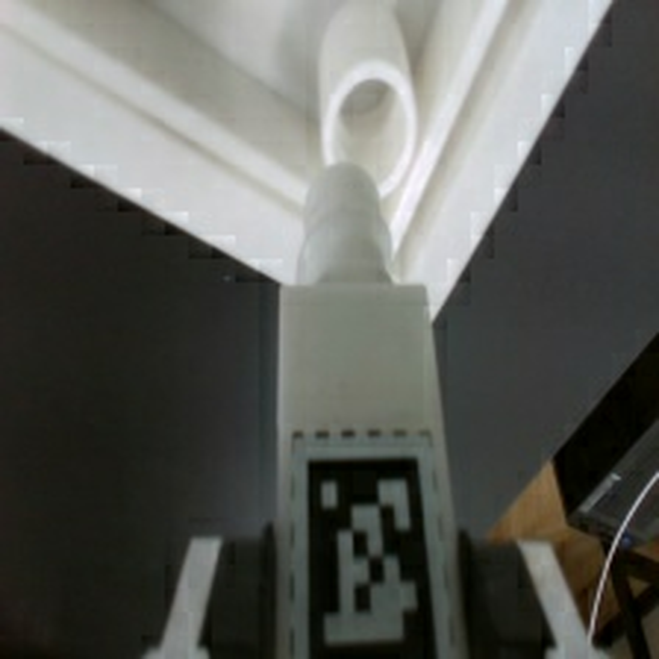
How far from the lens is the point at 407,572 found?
2.90 inches

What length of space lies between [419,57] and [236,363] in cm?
13.1

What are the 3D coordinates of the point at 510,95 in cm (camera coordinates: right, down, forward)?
(6.1, -4.5, 16.2)

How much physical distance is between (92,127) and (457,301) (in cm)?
17.3

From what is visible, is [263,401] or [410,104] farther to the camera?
[263,401]

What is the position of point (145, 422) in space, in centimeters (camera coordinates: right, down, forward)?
(-10.8, 3.1, 26.6)

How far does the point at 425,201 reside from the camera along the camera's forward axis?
18.6 cm

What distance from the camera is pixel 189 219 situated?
0.172m

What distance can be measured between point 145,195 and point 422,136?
0.330 ft

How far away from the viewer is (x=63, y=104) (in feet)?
0.493

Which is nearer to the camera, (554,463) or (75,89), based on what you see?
(75,89)

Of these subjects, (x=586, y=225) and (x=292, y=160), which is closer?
(x=292, y=160)

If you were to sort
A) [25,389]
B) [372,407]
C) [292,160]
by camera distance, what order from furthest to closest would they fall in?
[25,389] > [292,160] > [372,407]

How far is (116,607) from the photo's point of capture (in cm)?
35.4

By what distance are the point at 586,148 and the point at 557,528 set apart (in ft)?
5.800

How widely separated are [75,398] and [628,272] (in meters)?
0.298

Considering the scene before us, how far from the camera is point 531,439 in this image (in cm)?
30.6

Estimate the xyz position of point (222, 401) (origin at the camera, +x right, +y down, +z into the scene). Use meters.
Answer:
(-0.063, 0.025, 0.263)

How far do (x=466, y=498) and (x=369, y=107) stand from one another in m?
0.202

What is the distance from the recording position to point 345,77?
156 mm

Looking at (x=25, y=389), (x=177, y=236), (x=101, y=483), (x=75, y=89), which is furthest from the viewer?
(x=101, y=483)

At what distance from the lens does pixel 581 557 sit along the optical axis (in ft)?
6.211

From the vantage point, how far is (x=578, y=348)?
27.0 centimetres
